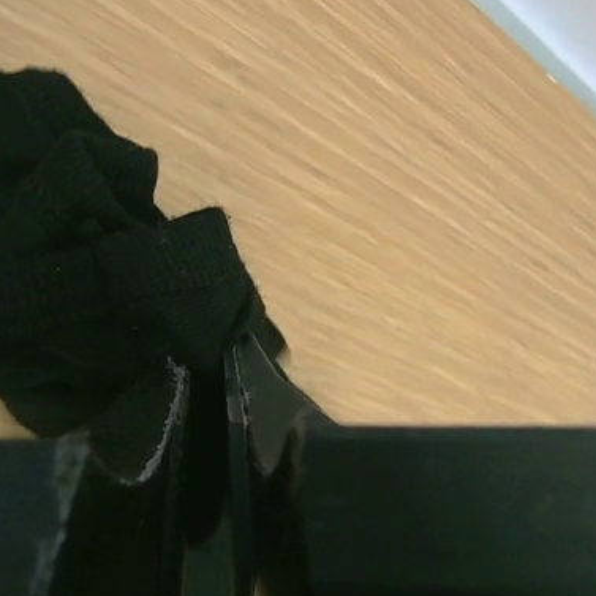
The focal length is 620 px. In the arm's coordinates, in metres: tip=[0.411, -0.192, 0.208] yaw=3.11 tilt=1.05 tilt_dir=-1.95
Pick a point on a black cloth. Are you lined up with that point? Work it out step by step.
Black cloth: pixel (45, 282)
Spot straight below the gripper: (24, 327)
Gap right in the picture ≈ -0.040 m (measured parallel to the ground, though from here the point appears right of the landing spot)
Gap up in the picture ≈ 0.014 m
Picture right, in the arm's axes = (cos(yaw), sin(yaw)) = (cos(3.11), sin(3.11)) = (-1.000, 0.032)
Picture up, in the arm's axes = (-sin(yaw), cos(yaw)) = (-0.032, -1.000)
Move = gap right * picture right + gap up * picture up = -0.040 * (-1.000, 0.032) + 0.014 * (-0.032, -1.000) = (0.040, -0.015) m
New position = tip + move = (0.411, -0.192) + (0.040, -0.015) = (0.451, -0.207) m
Distance to move = sqrt(0.040^2 + (-0.015)^2) = 0.043 m
Lined up (within 0.02 m)? 0.043 >= 0.02, so no
